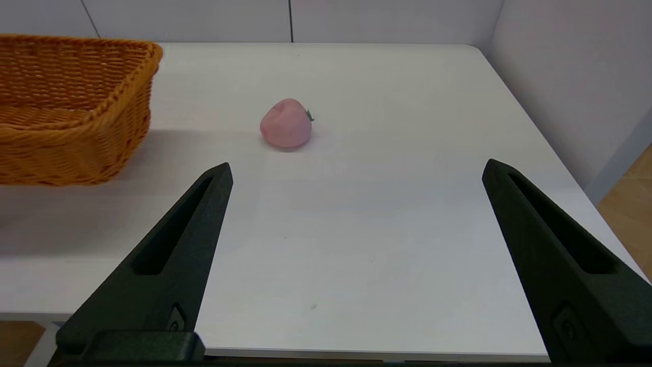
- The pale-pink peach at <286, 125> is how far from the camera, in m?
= 0.405
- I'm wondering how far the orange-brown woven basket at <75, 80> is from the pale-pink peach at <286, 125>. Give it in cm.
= 27.9
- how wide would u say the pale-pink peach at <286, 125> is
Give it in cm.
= 6.2
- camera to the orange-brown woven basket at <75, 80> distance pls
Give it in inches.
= 16.4
